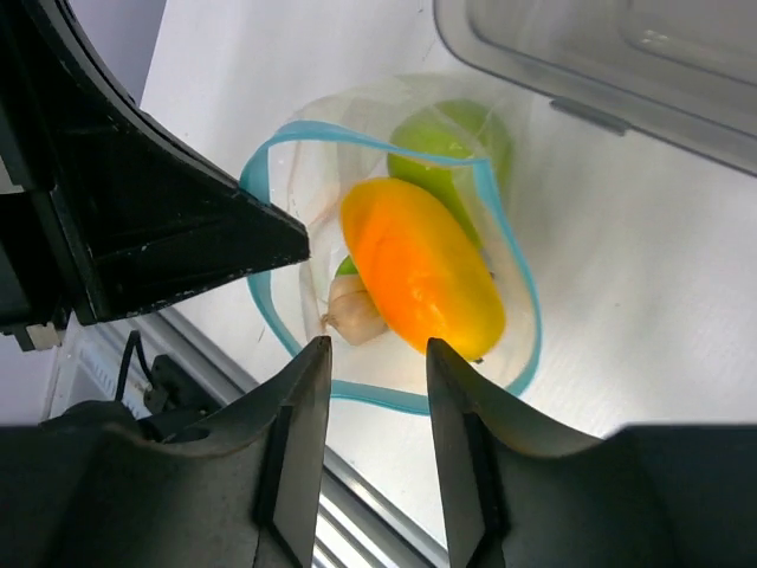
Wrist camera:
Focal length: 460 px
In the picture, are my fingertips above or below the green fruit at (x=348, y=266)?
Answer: below
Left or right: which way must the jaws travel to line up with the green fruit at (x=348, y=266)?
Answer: left
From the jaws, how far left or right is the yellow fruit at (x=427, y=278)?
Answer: right: 2.3 cm
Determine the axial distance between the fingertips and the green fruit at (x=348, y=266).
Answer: 10.6 cm
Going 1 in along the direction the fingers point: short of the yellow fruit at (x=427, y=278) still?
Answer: yes
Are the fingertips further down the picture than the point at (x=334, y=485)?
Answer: no
